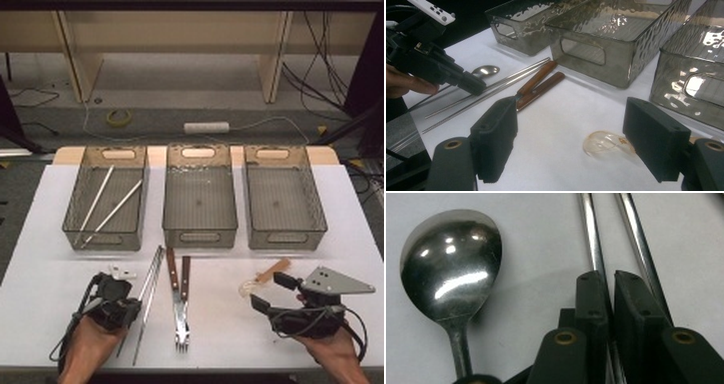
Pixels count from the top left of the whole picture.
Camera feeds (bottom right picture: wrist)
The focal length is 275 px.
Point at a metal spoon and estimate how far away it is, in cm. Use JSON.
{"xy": [450, 261], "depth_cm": 9.8}
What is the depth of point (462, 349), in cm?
9.2
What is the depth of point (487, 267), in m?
0.10
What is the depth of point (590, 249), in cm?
11.7
